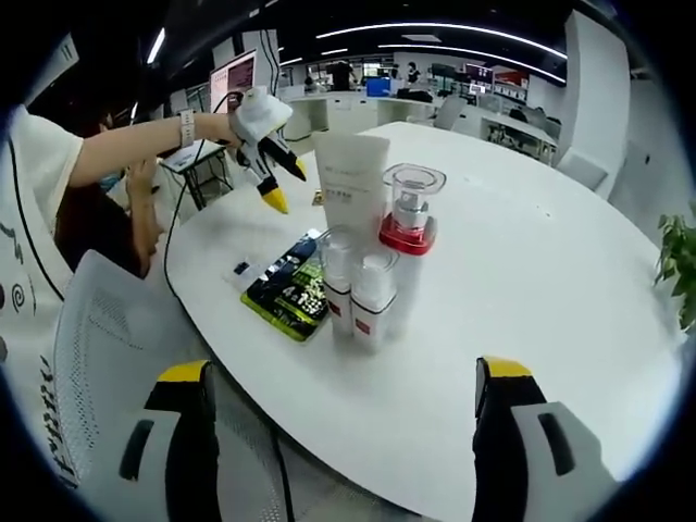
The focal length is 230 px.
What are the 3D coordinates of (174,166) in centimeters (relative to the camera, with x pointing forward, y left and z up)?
(42.5, 42.7, 23.9)

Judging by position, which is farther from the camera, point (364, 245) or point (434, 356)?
point (434, 356)

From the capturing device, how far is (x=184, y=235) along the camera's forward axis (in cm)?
41.1

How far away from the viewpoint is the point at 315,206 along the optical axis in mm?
430

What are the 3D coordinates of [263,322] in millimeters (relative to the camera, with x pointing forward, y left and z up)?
(256, 96, -72)

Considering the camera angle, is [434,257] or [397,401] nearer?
[397,401]

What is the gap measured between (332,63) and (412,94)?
7.597 ft

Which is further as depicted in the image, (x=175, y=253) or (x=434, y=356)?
(x=175, y=253)

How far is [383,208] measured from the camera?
6.13 inches

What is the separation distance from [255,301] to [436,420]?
248mm

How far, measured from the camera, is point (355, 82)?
311.3 cm

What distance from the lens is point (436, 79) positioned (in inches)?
130.90

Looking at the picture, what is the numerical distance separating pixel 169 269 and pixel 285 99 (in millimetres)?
3358

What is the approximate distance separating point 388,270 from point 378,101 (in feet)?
8.790

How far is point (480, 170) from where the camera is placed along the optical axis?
0.542 meters

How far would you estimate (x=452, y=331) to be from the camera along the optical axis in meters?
0.228

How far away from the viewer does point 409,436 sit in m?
0.156

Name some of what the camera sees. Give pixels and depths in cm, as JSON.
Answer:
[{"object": "red collar", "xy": [408, 228], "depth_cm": 14.8}, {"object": "tube", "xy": [350, 184], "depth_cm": 15.4}, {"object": "box", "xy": [288, 286], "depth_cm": 28.8}]
